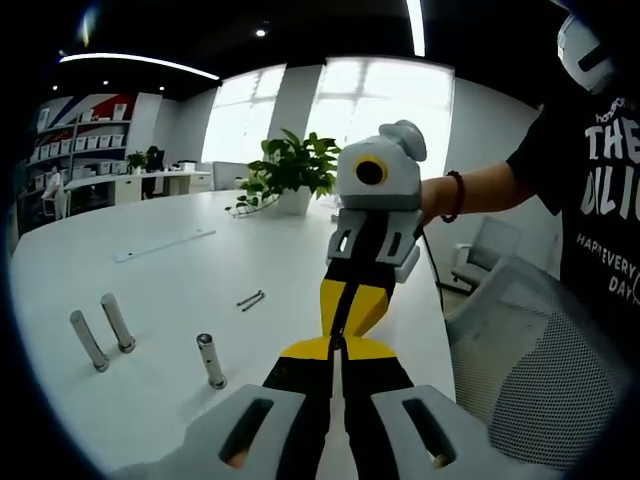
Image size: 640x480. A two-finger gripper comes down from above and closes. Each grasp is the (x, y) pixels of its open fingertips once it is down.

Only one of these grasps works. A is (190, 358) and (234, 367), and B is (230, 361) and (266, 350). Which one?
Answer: A

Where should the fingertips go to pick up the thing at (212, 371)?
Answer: [[191, 365], [230, 359]]

